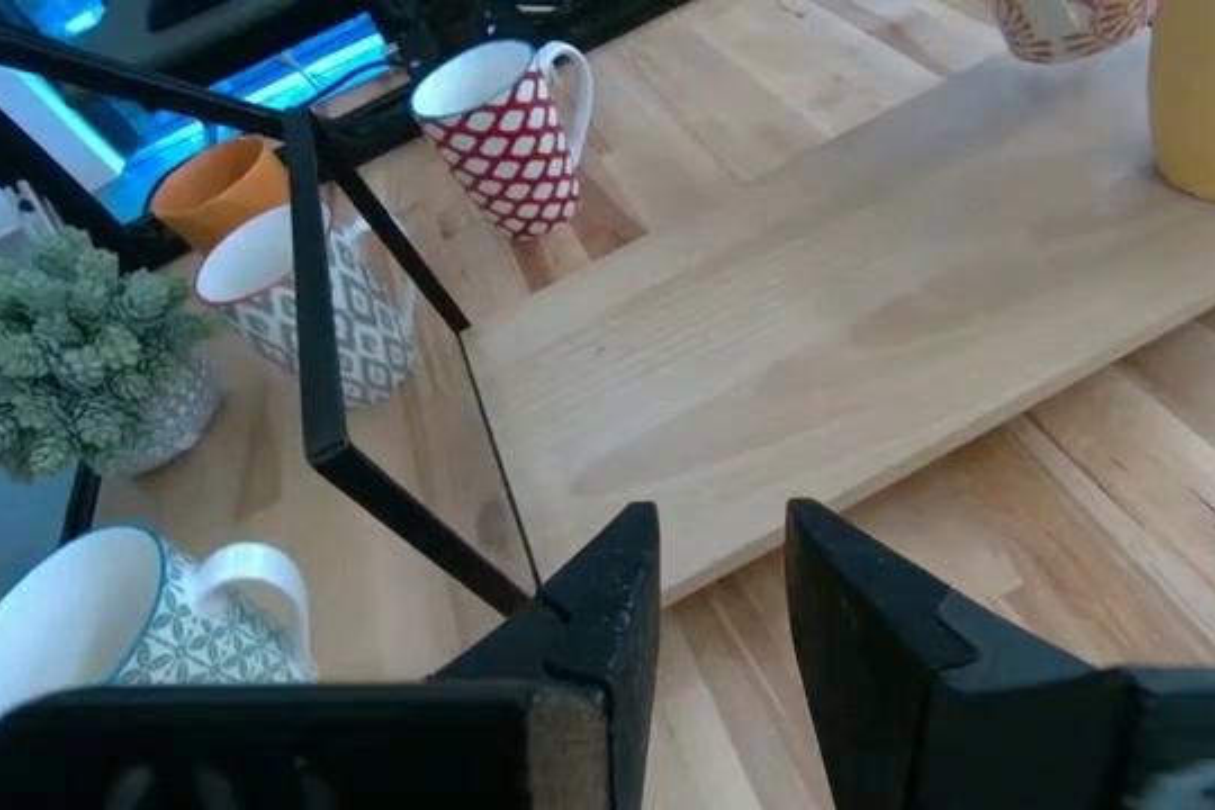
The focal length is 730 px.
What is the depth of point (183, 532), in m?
0.43
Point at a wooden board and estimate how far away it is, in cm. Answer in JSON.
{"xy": [808, 338], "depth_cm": 32.4}
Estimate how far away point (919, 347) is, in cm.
30.4
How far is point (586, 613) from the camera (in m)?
0.07
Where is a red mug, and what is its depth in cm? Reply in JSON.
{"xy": [484, 109], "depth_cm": 43.1}
